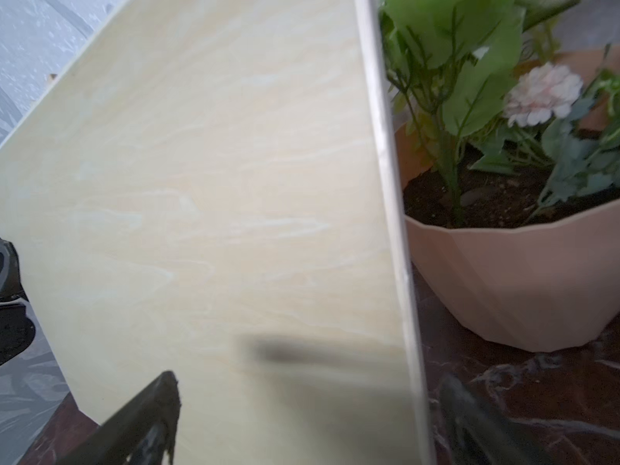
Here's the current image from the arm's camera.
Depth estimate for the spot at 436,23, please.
145 millimeters
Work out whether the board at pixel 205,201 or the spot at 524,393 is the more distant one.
the spot at 524,393
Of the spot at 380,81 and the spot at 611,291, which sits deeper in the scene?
the spot at 611,291
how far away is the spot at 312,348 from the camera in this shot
99 millimeters
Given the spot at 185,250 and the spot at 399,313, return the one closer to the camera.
the spot at 399,313
